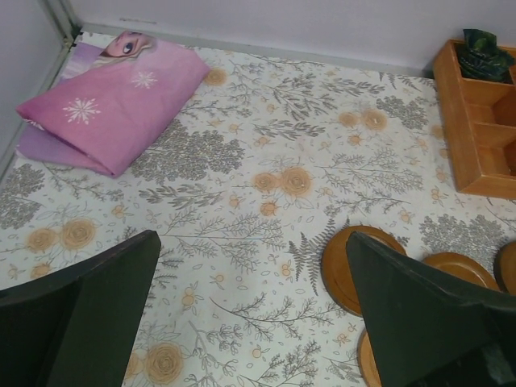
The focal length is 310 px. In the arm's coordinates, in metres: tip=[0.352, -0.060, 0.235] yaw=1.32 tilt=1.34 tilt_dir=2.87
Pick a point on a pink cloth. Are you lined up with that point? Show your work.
Pink cloth: at (111, 110)
Spot straight below the gripper: (238, 304)
Gap right in the picture ≈ -0.171 m
Gap up in the picture ≈ 0.230 m
Picture right, in the arm's axes = (cos(yaw), sin(yaw)) = (cos(1.32), sin(1.32)) = (0.248, 0.969)
Picture up, in the arm's axes = (-sin(yaw), cos(yaw)) = (-0.969, 0.248)
Move = gap right × picture right + gap up × picture up = -0.171 × (0.248, 0.969) + 0.230 × (-0.969, 0.248) = (-0.265, -0.109) m
New position = tip + move = (0.352, -0.060) + (-0.265, -0.109) = (0.087, -0.169) m
Length of the move = √((-0.265)² + (-0.109)²) = 0.287 m
Lined up (within 0.02 m)? 0.287 ≥ 0.02, so no
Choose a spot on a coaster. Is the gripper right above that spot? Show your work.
Coaster: at (454, 264)
Spot straight below the gripper: (238, 304)
Gap right in the picture ≈ 0.261 m
Gap up in the picture ≈ 0.047 m
Picture right, in the arm's axes = (cos(yaw), sin(yaw)) = (cos(1.32), sin(1.32)) = (0.248, 0.969)
Picture up, in the arm's axes = (-sin(yaw), cos(yaw)) = (-0.969, 0.248)
Move = gap right × picture right + gap up × picture up = 0.261 × (0.248, 0.969) + 0.047 × (-0.969, 0.248) = (0.019, 0.265) m
New position = tip + move = (0.352, -0.060) + (0.019, 0.265) = (0.371, 0.205) m
Length of the move = √(0.019² + 0.265²) = 0.266 m
Lined up (within 0.02 m)? 0.266 ≥ 0.02, so no
